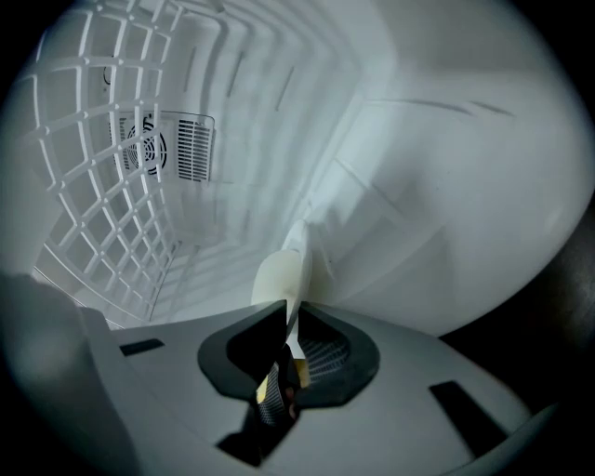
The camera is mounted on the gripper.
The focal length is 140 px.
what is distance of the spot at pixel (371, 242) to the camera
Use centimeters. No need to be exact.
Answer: 8 cm
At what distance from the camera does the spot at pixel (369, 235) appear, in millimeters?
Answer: 86 mm
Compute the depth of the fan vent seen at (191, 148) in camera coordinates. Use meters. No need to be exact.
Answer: 0.15 m
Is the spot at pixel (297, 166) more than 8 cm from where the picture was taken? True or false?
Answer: true
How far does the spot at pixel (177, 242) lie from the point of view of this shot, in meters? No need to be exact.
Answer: 0.22 m
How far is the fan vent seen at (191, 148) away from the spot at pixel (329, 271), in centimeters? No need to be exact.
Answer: 23 cm
